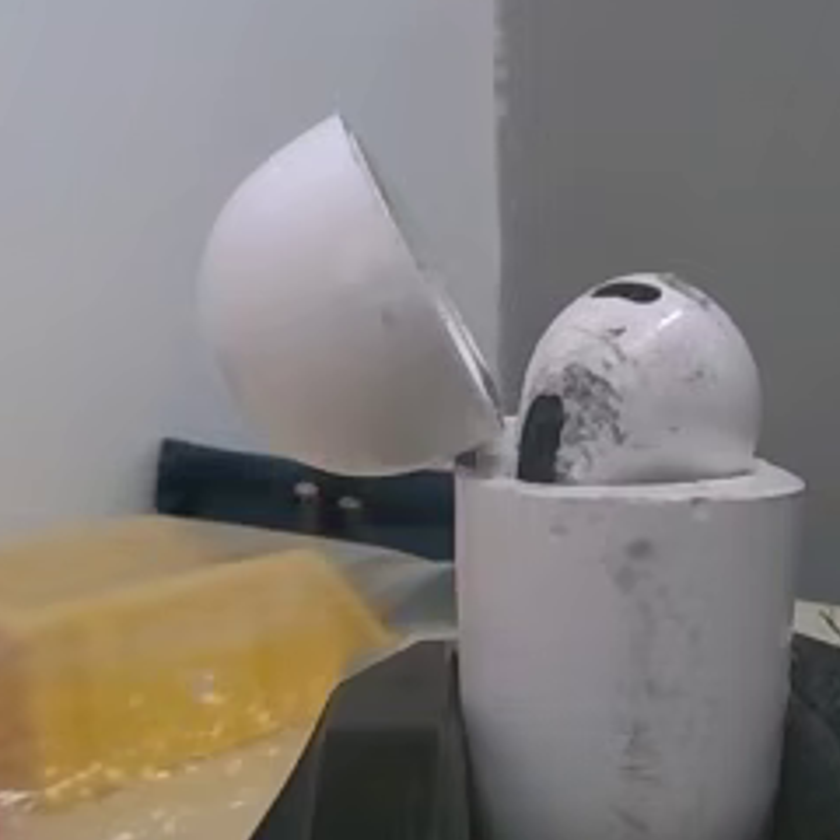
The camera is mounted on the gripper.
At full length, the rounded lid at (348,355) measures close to 19 mm.
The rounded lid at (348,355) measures 12 mm across.
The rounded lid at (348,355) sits 74 mm from the camera.
